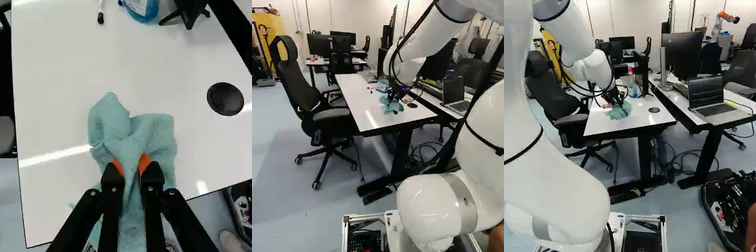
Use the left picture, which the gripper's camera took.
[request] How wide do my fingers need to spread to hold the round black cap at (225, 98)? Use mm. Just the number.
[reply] 90
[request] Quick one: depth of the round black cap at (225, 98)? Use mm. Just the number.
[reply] 327
